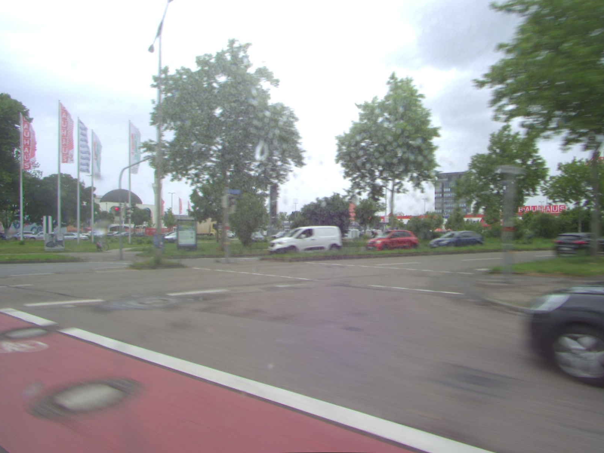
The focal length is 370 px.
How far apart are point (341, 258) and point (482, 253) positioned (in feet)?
34.7

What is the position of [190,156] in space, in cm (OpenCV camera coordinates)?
(-754, -457, 2584)

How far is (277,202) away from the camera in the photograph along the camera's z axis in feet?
90.7

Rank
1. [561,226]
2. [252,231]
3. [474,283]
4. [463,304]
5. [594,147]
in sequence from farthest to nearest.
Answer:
[561,226]
[252,231]
[594,147]
[474,283]
[463,304]

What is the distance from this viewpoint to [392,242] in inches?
944

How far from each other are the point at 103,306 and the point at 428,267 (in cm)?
1227

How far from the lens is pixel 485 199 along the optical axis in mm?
36648

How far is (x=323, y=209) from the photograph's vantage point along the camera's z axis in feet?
123

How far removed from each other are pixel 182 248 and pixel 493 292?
22470mm

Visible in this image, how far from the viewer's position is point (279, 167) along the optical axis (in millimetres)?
28960

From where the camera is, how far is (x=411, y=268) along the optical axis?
605 inches

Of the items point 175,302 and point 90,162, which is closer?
point 175,302

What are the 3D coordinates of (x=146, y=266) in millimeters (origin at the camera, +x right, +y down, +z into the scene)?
(-6394, 1603, 15748)

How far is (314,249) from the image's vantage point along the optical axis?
2038cm

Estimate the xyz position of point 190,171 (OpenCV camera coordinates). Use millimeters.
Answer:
(-8578, -4048, 29409)

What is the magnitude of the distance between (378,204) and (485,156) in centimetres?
1481

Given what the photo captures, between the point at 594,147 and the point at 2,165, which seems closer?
the point at 594,147

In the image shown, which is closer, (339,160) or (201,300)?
(201,300)

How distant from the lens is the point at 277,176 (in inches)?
1122

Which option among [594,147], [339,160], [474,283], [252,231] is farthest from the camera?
[252,231]

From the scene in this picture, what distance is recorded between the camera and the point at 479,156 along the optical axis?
40.9 metres

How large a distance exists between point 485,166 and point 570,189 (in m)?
14.0

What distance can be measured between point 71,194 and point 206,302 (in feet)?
157
